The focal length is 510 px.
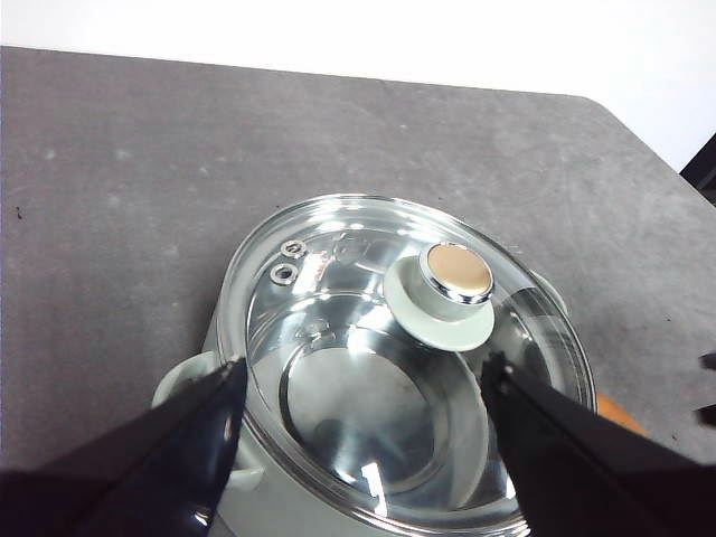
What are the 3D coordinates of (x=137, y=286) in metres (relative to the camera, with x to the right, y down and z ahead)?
(-0.196, 0.015, 0.436)

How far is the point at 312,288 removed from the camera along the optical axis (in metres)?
0.38

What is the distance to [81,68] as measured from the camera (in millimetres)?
619

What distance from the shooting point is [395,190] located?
0.64 m

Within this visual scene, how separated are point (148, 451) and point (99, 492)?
1.5 cm

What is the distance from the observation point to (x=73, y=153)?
0.52m

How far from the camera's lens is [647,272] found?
690mm

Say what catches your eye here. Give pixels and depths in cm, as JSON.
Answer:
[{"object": "knob", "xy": [444, 293], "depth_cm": 26.8}, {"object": "lid", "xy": [403, 358], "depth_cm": 43.9}]

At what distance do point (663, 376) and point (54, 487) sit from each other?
62.6cm

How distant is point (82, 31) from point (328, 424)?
22.31 inches

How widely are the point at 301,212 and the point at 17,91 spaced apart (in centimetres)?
42.2

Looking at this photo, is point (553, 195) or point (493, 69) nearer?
point (553, 195)

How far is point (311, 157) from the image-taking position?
628 mm

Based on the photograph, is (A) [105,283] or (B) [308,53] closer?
(A) [105,283]

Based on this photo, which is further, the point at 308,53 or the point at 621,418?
the point at 308,53

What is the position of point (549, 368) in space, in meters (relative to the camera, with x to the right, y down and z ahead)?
(0.126, 0.068, 0.350)

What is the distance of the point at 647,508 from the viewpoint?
0.222 feet

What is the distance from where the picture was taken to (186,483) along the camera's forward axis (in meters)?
0.09
